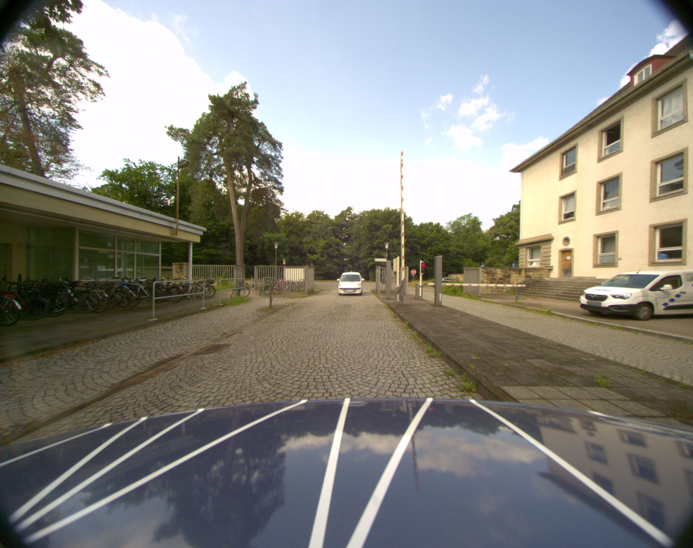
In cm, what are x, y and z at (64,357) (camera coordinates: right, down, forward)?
(-570, 162, 489)

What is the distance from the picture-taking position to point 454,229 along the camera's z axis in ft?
259

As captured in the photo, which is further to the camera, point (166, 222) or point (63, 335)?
point (166, 222)

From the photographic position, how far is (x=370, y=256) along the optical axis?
61672 mm

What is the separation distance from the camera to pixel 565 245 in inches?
732

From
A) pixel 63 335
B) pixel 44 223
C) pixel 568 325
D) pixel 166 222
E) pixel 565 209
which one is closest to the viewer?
pixel 63 335

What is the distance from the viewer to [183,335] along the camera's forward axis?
267 inches

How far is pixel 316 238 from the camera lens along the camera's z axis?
65.6m

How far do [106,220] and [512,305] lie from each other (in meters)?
18.8

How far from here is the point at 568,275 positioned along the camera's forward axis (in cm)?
1853

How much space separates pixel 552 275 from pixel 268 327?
22.8 metres

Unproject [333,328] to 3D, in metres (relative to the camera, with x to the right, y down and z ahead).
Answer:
(-0.46, 1.60, 7.58)

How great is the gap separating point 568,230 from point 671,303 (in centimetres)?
1197

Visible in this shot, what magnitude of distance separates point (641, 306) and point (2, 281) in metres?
22.8

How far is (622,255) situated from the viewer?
48.2 feet

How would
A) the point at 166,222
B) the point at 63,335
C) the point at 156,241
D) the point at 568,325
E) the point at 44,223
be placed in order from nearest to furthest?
1. the point at 63,335
2. the point at 44,223
3. the point at 568,325
4. the point at 166,222
5. the point at 156,241

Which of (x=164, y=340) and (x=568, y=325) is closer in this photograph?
(x=164, y=340)

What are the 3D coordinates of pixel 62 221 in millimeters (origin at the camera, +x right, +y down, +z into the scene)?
(-8367, -1615, 7134)

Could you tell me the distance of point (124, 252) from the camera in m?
11.0

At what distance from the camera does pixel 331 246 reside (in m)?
63.2

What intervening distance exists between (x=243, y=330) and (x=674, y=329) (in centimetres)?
1372

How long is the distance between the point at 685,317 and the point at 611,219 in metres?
8.63
